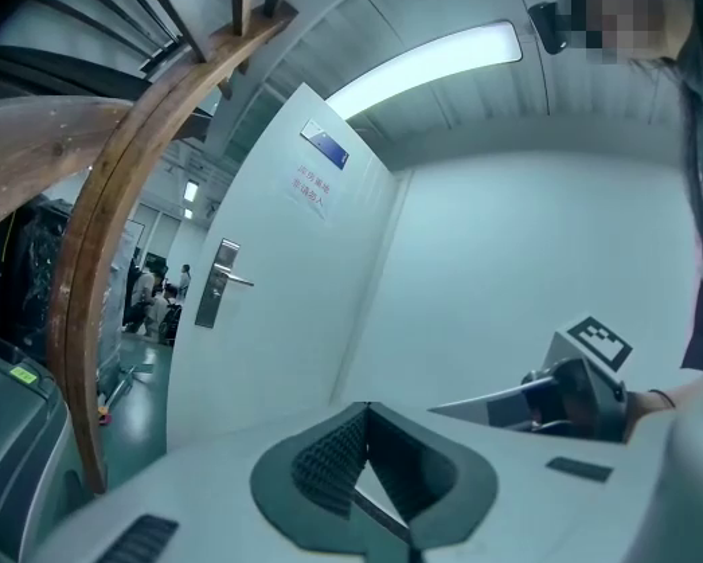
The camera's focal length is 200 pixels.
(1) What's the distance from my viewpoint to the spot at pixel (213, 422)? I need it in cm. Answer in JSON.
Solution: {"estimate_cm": 69.6}
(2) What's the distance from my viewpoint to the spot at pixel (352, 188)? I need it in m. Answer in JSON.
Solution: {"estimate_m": 1.117}
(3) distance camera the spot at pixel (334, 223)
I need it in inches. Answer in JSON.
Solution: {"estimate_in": 41.8}
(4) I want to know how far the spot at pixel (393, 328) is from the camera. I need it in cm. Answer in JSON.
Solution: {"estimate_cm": 108.5}
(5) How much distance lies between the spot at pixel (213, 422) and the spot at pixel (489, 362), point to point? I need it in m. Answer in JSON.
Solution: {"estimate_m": 1.286}
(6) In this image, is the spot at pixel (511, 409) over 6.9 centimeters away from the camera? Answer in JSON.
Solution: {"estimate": true}
